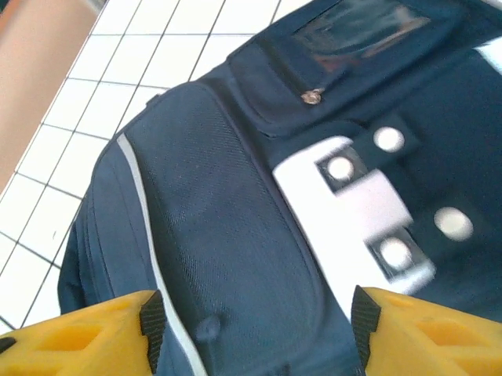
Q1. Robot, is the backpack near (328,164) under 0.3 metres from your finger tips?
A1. Yes

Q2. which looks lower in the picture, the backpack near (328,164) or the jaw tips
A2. The jaw tips

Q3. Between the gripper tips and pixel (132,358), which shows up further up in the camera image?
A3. The gripper tips

